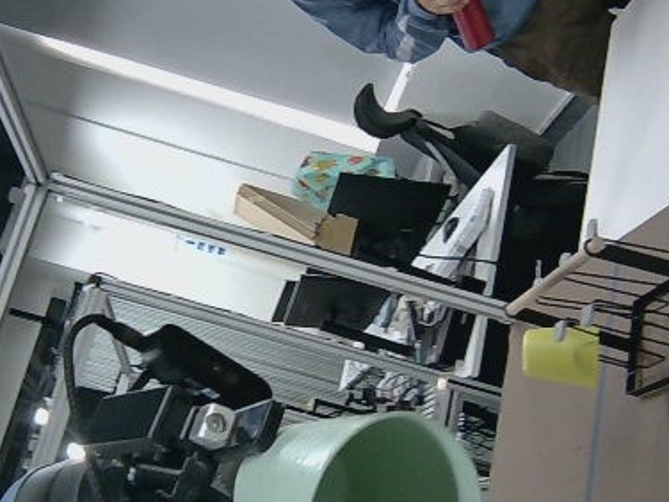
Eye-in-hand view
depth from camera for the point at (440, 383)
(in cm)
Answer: 216 cm
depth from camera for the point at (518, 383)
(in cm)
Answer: 147 cm
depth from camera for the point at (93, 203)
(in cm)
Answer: 150 cm
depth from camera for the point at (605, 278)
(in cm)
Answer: 121 cm
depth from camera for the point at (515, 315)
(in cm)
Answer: 106 cm
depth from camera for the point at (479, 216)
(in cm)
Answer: 250 cm
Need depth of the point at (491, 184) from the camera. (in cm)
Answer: 254 cm
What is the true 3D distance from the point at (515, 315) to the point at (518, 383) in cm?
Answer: 45 cm
